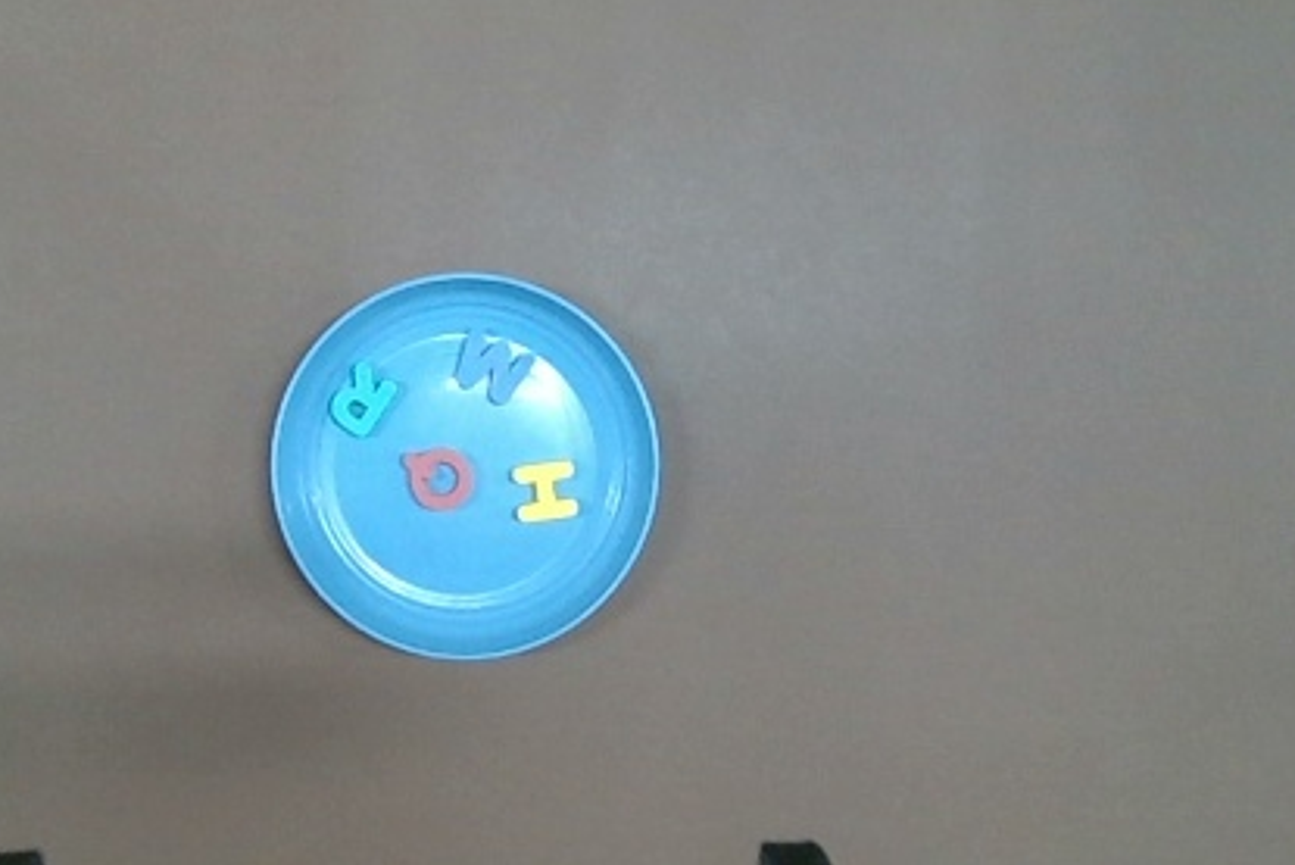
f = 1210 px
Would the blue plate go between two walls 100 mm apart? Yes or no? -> no
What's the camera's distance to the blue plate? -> 633 mm
